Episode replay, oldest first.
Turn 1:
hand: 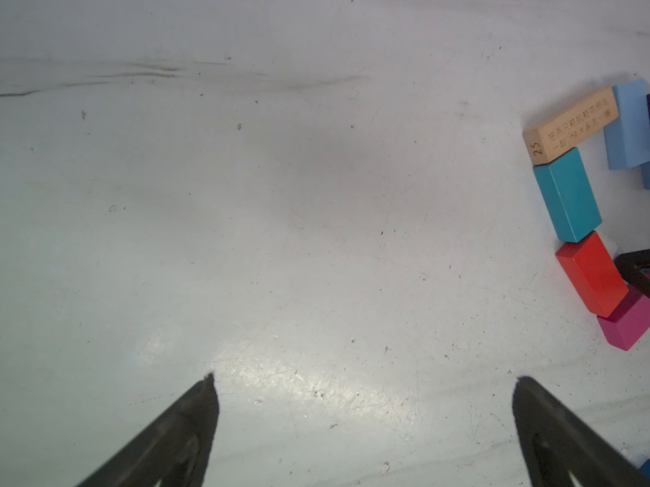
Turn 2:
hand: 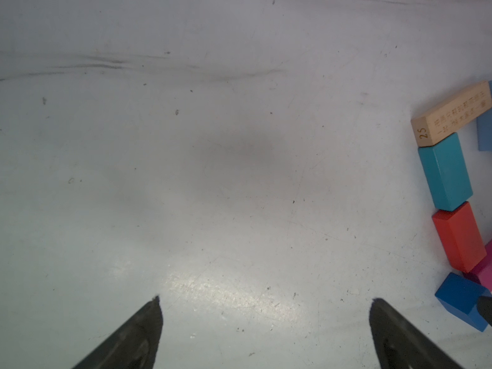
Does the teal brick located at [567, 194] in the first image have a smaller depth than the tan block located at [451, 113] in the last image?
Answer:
no
